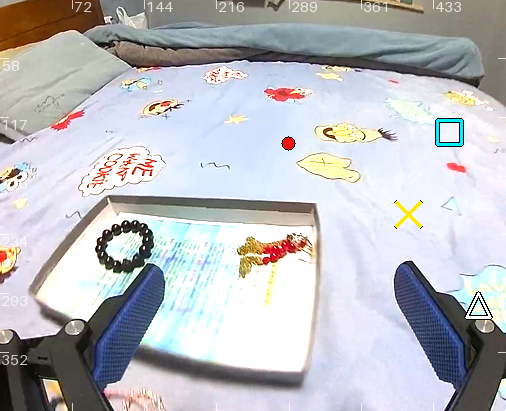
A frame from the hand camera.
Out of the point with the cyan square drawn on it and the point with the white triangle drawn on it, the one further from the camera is the point with the cyan square drawn on it.
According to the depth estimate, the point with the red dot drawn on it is 50 cm from the camera.
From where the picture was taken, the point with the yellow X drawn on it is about 33 cm away.
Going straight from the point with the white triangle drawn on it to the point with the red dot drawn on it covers 40 cm.
